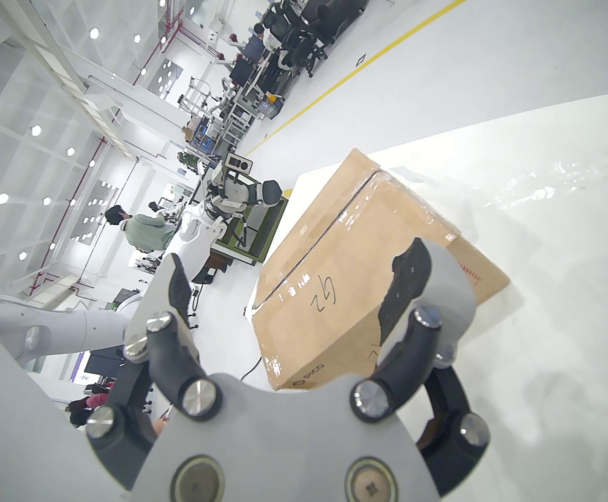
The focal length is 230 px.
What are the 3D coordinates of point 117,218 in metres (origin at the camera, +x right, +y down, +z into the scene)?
(-2.206, -0.339, 2.779)

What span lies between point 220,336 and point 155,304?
2.597 meters

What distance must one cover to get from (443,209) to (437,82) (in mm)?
1446

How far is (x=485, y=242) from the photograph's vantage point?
30.2cm

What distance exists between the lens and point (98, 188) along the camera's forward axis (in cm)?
529.4

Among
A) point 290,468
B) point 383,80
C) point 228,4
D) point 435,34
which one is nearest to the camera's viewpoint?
point 290,468

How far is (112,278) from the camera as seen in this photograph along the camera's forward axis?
532.0 centimetres

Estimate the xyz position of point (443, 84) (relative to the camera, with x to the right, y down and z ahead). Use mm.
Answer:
(895, -955, 1233)

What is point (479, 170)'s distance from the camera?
1.112 ft

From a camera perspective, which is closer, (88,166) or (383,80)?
(383,80)

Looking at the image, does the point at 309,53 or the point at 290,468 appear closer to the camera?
the point at 290,468

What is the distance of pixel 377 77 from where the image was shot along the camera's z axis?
1862 millimetres

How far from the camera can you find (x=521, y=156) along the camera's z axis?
11.52 inches

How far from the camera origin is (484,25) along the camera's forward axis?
3.623ft

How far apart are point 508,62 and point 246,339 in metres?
2.436

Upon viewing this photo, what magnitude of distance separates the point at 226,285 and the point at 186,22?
6.497 m

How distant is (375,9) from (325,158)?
85.53 inches

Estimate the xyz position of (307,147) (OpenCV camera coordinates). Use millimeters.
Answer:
(157, -1102, 2510)

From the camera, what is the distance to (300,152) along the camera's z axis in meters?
2.602

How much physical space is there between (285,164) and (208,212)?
2548 millimetres

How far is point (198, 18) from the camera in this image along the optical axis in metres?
4.935

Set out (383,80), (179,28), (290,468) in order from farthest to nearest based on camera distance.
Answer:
(179,28), (383,80), (290,468)

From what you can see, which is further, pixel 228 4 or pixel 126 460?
pixel 228 4
